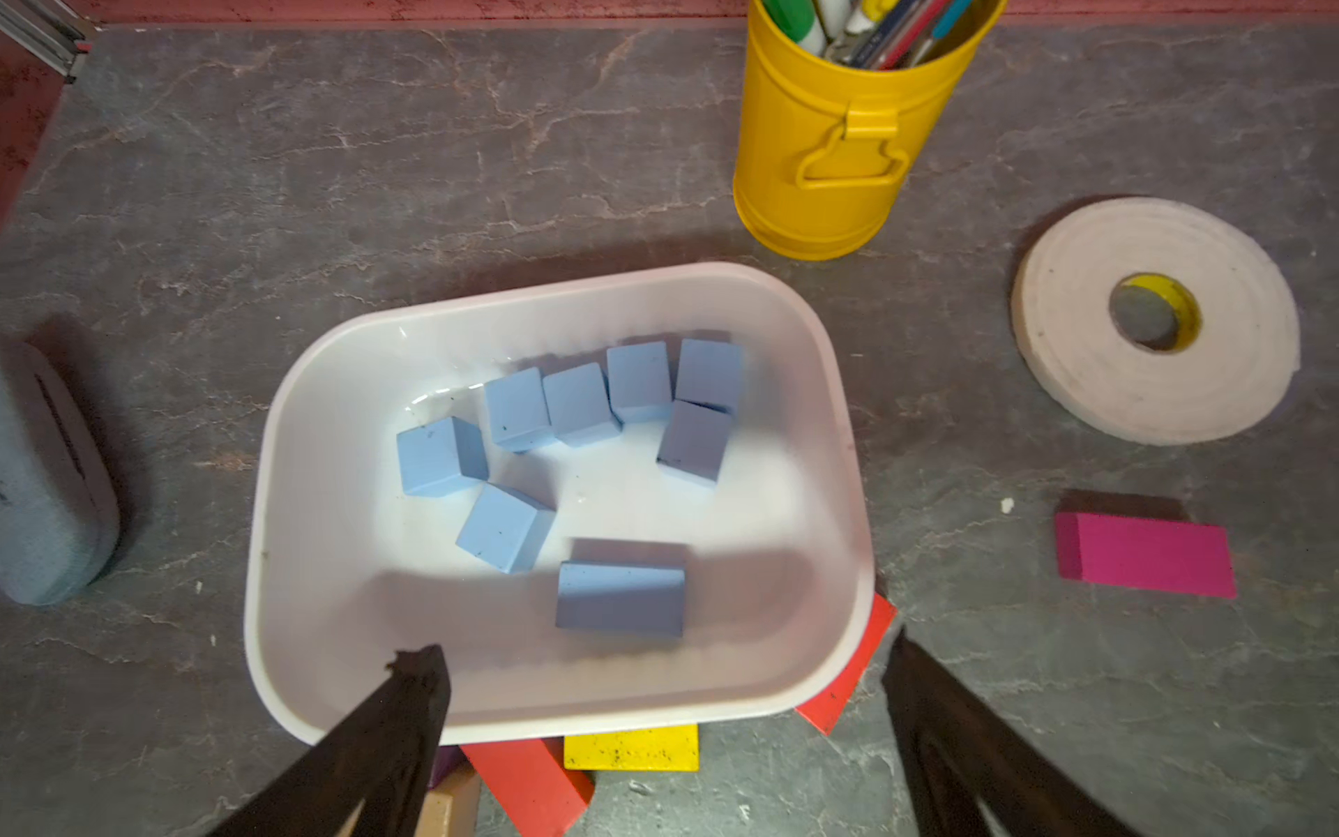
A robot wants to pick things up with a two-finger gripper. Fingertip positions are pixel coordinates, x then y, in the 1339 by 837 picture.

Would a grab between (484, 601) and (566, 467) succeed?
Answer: Yes

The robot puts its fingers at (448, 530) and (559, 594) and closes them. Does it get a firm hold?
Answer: Yes

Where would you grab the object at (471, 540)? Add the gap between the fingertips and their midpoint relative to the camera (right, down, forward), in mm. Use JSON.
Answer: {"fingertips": [[494, 571], [539, 484]], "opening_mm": 46, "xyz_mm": [-74, 56, 240]}

